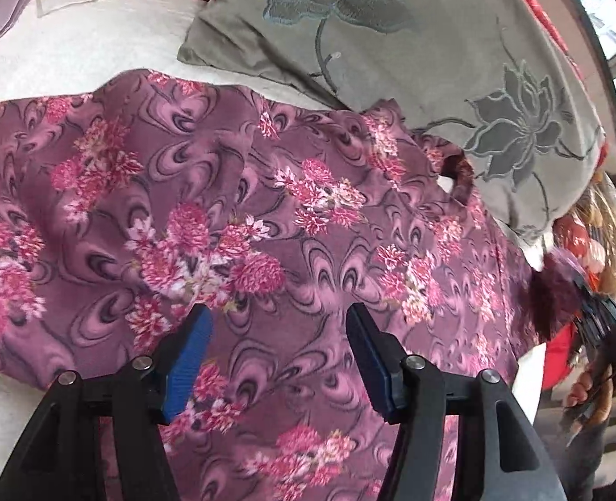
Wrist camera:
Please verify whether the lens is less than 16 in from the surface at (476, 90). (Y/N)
Y
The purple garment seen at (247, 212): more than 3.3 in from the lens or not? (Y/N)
Y
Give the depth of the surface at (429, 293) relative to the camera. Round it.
8 in
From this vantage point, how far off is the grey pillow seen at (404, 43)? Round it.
7 in
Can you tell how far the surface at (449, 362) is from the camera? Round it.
8 in
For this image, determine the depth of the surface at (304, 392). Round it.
5 in
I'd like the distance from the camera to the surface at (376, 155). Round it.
7 in
